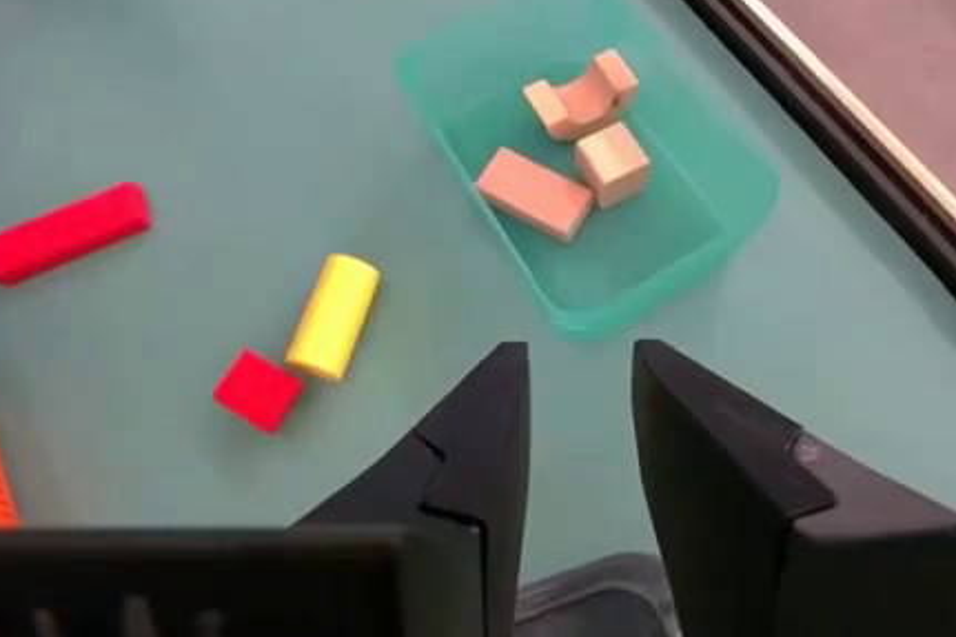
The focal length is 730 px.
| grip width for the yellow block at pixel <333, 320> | 3 cm |
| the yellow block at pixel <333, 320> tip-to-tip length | 6 cm |
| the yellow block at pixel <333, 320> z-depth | 37 cm |
